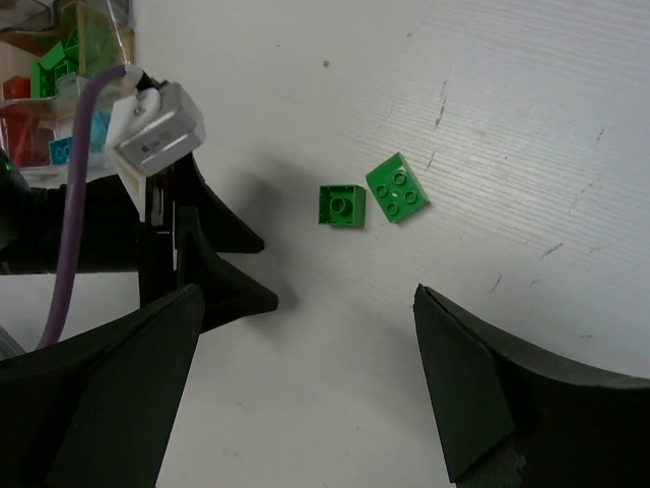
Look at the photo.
Is the green lego located at 396,188 still farther away than 6cm along the line the tool tip is pointing? Answer yes or no.

yes

Before grasping the green lego located at 396,188, should you move the gripper right? Answer yes or no.

yes

